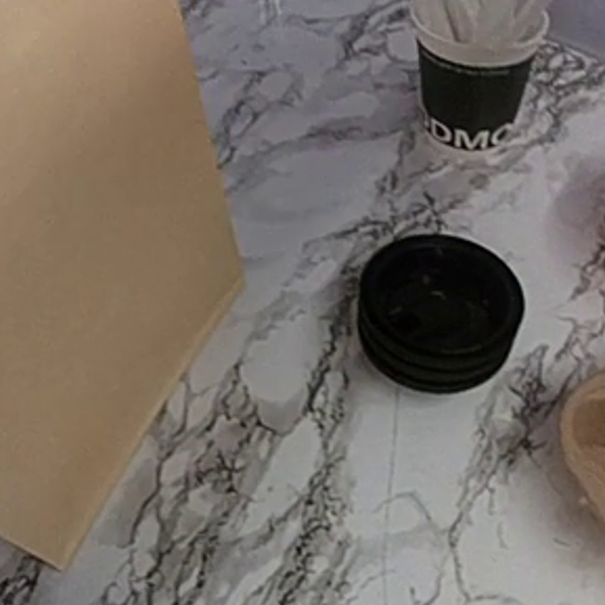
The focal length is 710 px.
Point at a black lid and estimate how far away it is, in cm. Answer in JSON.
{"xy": [442, 302], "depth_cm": 39.5}
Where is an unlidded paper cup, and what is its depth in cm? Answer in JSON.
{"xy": [474, 84], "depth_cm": 41.8}
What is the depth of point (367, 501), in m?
0.37
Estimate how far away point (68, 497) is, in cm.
33.1
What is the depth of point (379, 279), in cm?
38.8
